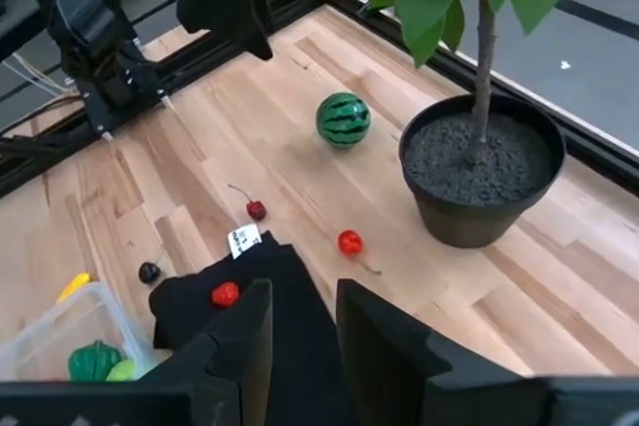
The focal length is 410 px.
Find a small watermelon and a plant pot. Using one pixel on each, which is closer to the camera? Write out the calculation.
Small watermelon: at (342, 113), depth ≈ 45.0 cm
Plant pot: at (467, 226), depth ≈ 33.6 cm
Comparison: 33.6 < 45.0
Closer to the camera: plant pot
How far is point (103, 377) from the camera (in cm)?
37.6
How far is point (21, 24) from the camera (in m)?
0.880
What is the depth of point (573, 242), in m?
0.361
